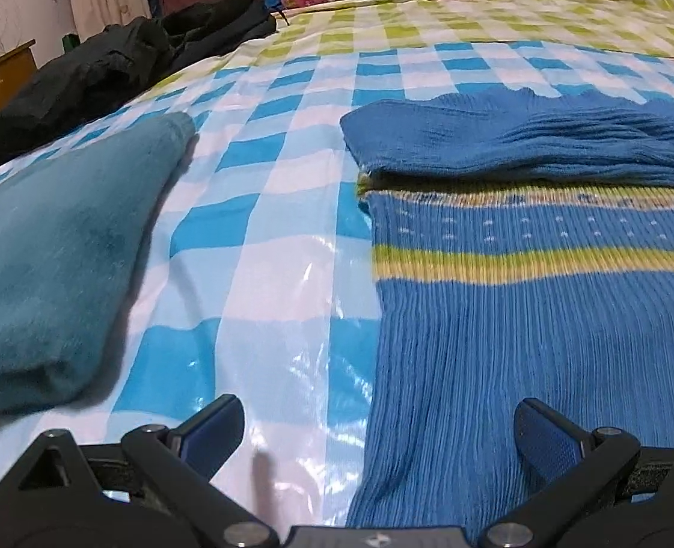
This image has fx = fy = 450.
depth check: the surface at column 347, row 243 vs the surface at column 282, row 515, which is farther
The surface at column 347, row 243.

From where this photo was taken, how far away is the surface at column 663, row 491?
2.2in.

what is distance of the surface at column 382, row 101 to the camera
12.7in.

